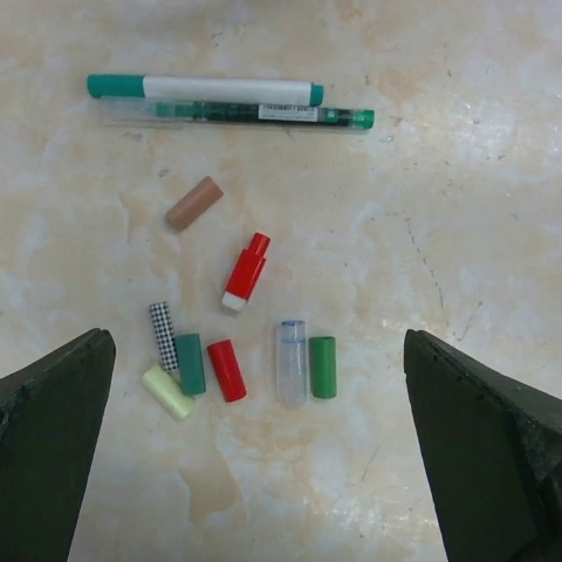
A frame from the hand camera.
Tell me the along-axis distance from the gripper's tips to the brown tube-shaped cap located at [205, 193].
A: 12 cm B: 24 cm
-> A
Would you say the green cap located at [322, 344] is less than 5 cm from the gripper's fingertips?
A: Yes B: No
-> B
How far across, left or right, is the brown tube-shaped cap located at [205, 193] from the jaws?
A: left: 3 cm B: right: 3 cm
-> A
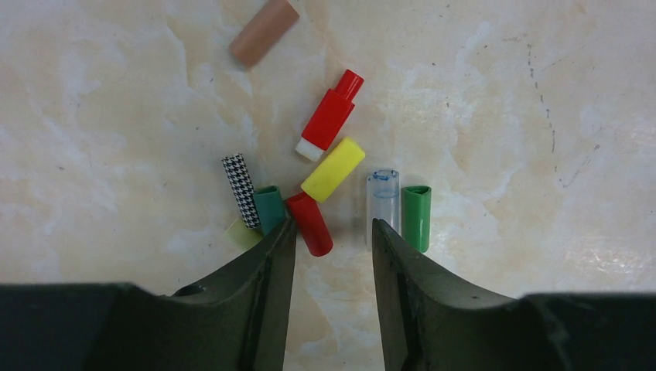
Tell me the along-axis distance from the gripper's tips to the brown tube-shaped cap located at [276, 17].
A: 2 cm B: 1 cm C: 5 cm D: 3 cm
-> C
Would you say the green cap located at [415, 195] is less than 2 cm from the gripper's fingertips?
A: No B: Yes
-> A
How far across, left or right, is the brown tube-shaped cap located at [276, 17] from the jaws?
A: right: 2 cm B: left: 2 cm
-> B
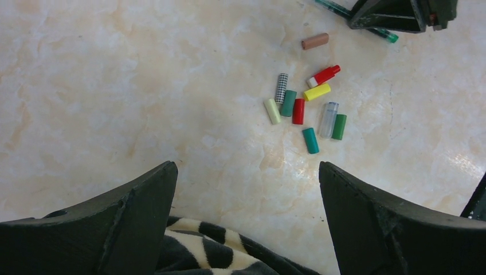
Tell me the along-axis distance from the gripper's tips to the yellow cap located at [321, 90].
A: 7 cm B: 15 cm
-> B
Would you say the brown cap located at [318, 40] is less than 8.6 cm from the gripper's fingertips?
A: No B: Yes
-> A
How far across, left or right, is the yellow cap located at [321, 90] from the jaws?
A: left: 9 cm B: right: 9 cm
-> B
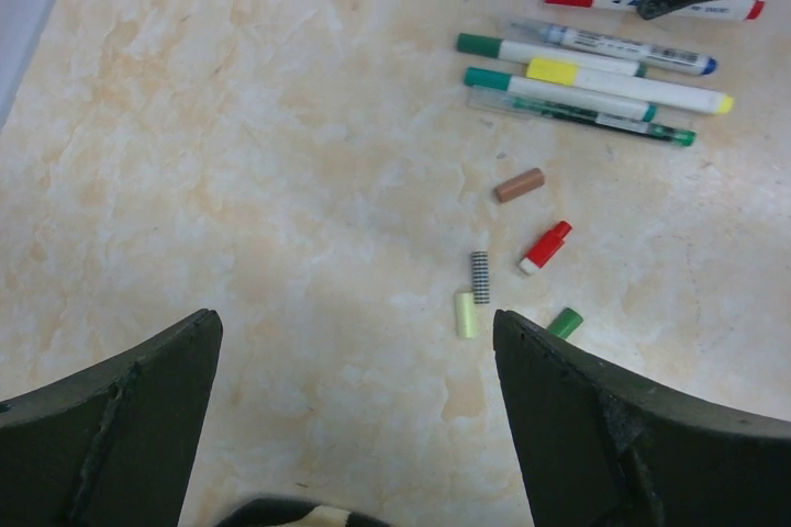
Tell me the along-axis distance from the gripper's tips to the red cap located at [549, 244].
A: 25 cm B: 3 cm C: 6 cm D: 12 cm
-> D
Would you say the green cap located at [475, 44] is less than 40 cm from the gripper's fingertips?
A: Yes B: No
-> A
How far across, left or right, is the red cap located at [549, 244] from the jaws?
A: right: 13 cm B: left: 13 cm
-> A
